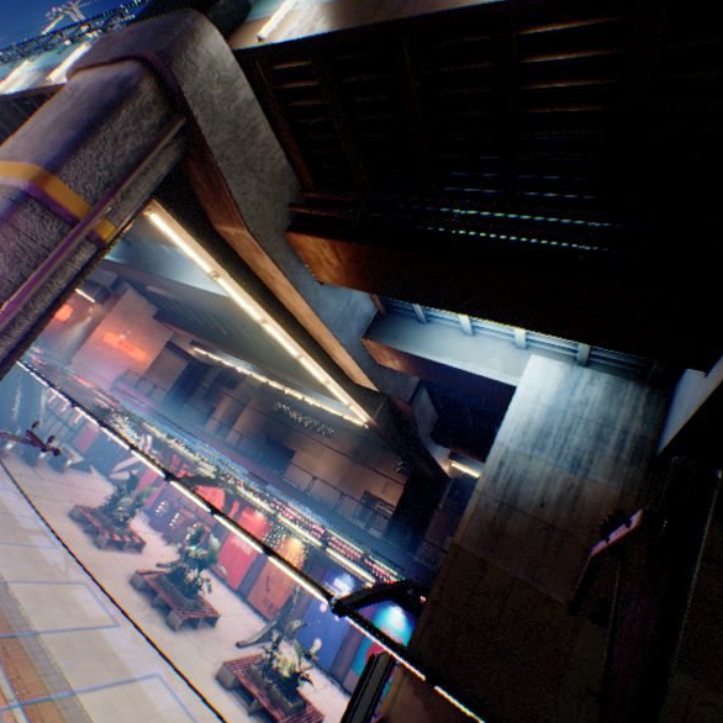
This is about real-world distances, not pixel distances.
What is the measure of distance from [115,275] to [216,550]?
2905 cm

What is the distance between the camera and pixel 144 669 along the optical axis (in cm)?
1416

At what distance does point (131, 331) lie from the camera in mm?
38994

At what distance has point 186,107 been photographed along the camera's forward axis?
7.88m

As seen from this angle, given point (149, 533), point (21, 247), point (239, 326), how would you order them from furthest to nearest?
point (239, 326), point (149, 533), point (21, 247)

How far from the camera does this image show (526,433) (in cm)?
1099

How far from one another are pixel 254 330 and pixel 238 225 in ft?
70.9

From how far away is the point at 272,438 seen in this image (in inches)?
2246

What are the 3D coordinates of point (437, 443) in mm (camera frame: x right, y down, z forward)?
(4965, 5346, 25351)

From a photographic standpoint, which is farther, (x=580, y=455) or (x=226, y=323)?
(x=226, y=323)

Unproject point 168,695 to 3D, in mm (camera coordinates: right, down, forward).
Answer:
(-6613, 11495, 13535)

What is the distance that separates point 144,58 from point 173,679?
18793 millimetres

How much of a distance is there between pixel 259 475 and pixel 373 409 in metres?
12.3

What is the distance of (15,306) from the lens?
6.76m

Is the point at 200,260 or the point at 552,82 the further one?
the point at 200,260

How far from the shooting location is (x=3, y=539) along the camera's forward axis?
56.9 feet

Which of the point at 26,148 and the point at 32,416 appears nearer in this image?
the point at 26,148

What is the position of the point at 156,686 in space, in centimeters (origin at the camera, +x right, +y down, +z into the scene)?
(-708, 1126, 1363)

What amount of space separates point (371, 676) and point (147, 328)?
3880 cm

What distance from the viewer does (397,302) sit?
1451 centimetres

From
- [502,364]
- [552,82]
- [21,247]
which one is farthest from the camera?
[502,364]

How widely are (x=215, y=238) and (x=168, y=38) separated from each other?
411cm

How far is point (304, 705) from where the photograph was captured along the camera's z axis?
15715mm
